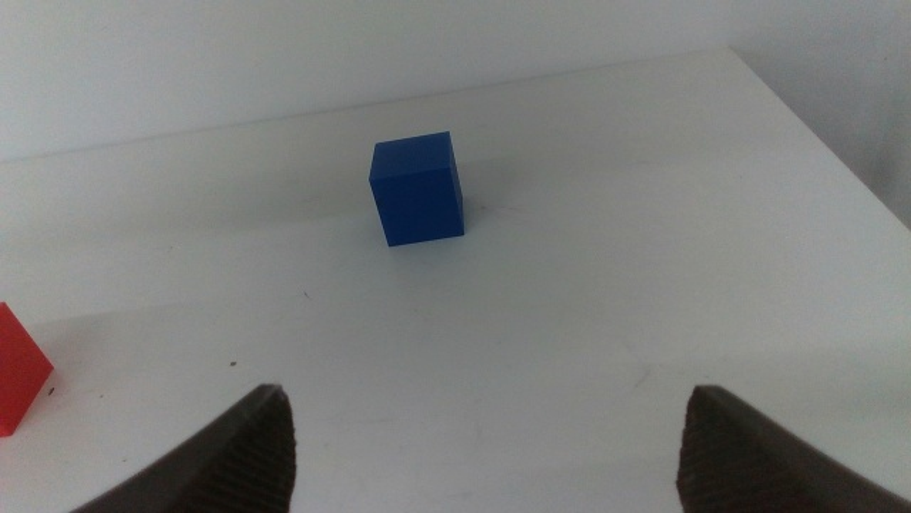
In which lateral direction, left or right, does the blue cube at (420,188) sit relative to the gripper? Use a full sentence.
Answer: From the hand's current position, the blue cube at (420,188) is to the left.
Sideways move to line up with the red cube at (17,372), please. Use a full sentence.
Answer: In the left-right direction, the red cube at (17,372) is displaced from the claw by 24.5 centimeters to the left.
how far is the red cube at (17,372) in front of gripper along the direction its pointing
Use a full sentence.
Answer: The axial distance from the jaws to the red cube at (17,372) is 20.4 centimeters.
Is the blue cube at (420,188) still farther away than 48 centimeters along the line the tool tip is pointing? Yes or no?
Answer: no
